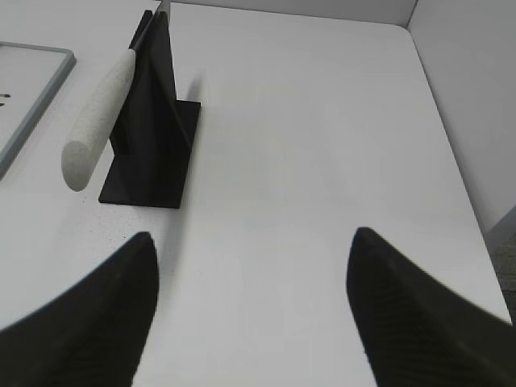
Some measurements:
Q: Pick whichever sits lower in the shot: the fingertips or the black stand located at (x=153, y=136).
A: the fingertips
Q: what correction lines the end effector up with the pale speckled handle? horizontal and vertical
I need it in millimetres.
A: left 99 millimeters, up 0 millimeters
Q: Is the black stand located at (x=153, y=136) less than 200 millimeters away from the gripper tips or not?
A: no
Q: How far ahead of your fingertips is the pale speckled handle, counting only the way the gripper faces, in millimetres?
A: about 146 millimeters
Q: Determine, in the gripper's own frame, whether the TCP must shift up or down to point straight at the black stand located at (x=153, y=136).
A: down
